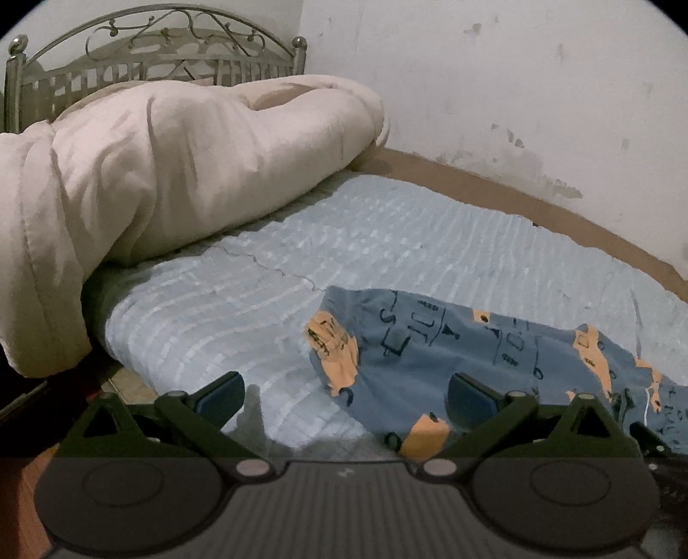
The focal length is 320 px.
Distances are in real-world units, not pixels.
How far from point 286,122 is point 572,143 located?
1.260 metres

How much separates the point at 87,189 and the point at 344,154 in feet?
1.616

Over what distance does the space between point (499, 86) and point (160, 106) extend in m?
1.384

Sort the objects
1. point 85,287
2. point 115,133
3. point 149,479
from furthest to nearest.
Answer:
point 85,287, point 115,133, point 149,479

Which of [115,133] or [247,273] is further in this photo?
[247,273]

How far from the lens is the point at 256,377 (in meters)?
0.174

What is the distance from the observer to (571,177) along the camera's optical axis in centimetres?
105.6

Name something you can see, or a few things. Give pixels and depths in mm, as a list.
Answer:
- pants (430, 357): 195 mm
- pale blue ribbed bedspread (344, 241): 385 mm

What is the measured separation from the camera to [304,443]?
143mm

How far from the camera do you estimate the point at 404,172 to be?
1029mm

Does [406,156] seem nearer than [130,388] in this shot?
No

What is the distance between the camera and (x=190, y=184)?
0.283 m

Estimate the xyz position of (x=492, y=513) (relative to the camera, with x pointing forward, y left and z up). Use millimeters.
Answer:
(41, -25, -37)

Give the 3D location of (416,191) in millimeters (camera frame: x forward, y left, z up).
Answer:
(615, -142, 216)

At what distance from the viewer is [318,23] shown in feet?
4.174

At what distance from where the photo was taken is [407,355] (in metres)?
0.194

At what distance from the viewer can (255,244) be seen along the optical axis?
0.347 metres

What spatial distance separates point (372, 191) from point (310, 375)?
1.509 feet
